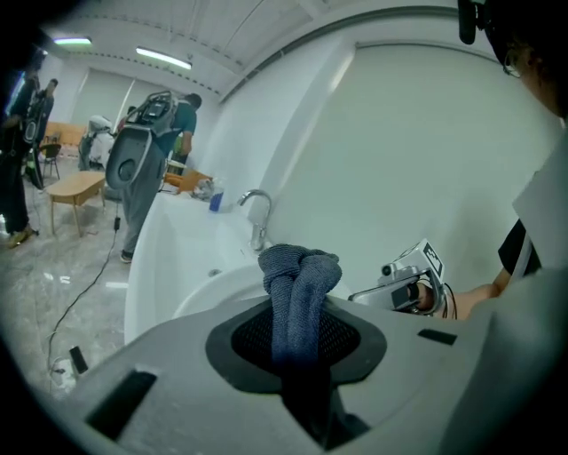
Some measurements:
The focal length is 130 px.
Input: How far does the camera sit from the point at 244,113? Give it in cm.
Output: 131.6 cm.
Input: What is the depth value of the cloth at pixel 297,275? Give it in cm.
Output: 9.1 cm.
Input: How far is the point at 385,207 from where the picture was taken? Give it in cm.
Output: 50.7 cm.
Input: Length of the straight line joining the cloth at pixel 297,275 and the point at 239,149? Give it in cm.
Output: 139.0 cm.
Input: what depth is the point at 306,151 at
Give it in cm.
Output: 81.0 cm.
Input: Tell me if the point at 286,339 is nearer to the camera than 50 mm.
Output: No.
